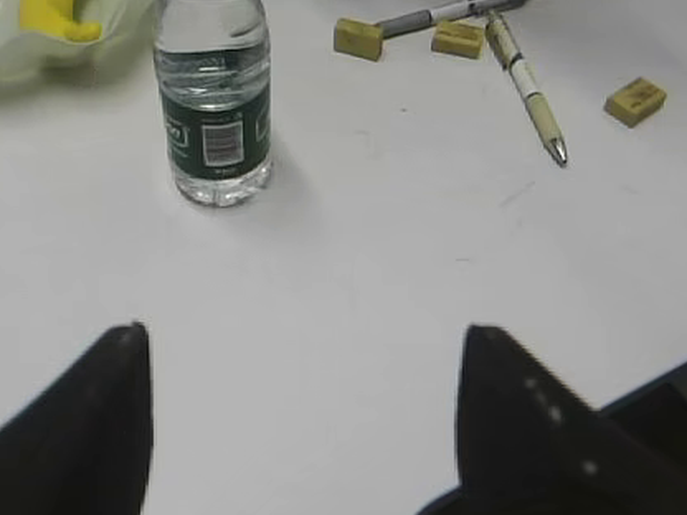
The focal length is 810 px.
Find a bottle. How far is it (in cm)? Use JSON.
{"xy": [212, 33], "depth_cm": 37.4}
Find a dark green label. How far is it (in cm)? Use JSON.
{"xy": [215, 146], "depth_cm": 41.7}
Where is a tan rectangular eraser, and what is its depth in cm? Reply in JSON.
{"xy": [638, 99], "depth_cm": 49.6}
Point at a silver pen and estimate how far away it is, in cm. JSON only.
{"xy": [499, 33], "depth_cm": 54.4}
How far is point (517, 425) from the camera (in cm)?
9.3
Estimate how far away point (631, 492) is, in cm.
7.6
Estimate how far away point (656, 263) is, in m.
0.429
